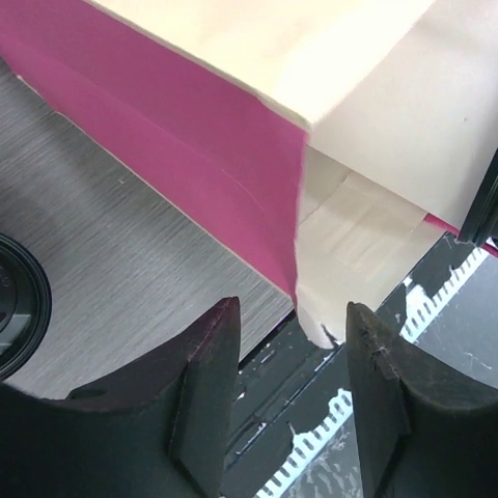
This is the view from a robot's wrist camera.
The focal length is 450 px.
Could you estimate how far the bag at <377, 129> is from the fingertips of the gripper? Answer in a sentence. The fingertips are 6.3 centimeters from the bag.
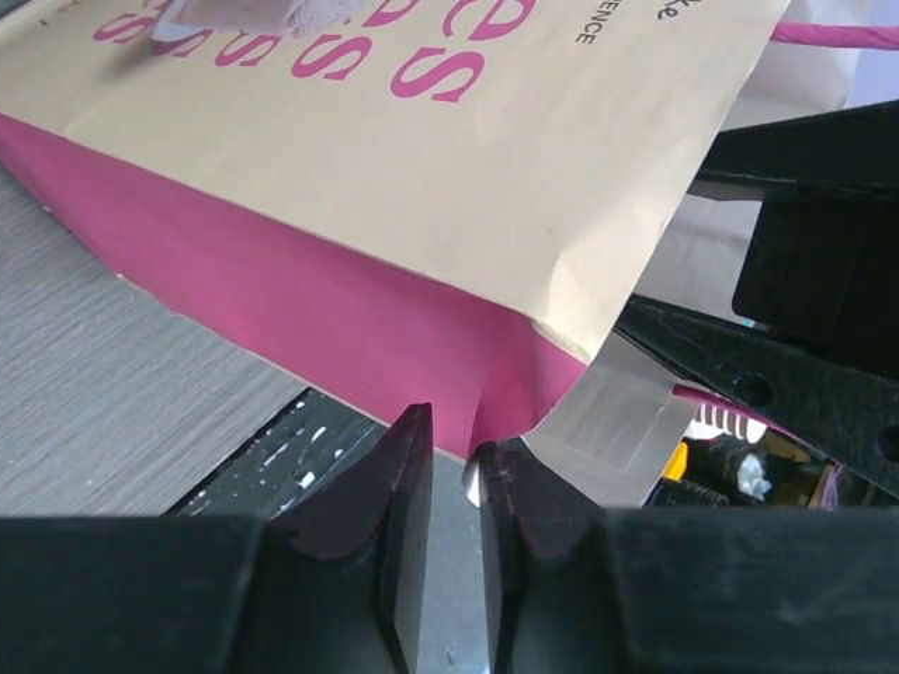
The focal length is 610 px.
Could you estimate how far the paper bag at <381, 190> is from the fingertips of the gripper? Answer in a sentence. The fingertips are 5.7 centimeters from the paper bag at <381, 190>.
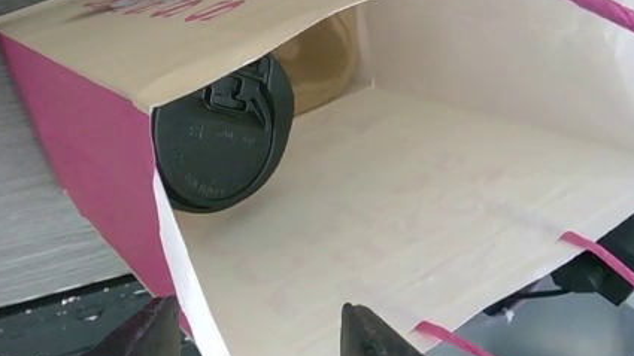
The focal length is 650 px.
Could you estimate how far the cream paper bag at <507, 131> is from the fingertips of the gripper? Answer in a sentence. The fingertips are 23.9 centimeters from the cream paper bag.
